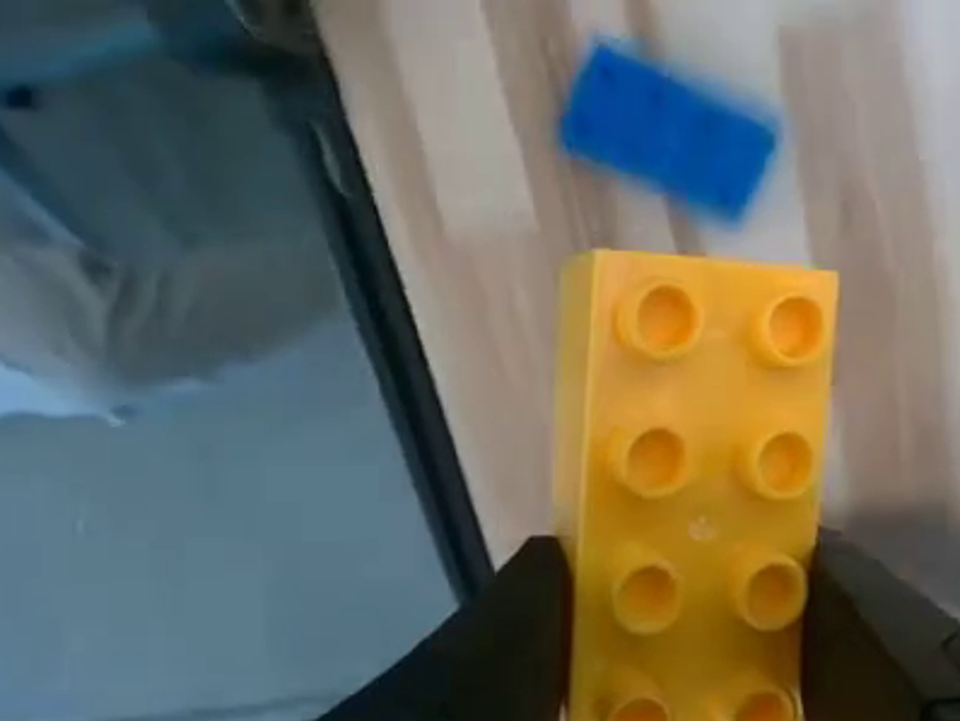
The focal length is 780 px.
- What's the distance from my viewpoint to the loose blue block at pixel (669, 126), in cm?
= 24.7
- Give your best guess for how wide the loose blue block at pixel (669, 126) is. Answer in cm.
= 3.4
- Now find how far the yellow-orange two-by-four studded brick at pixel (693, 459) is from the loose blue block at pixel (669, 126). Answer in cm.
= 19.0
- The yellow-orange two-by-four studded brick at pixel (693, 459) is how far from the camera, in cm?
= 8.7
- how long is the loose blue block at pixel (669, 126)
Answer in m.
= 0.067
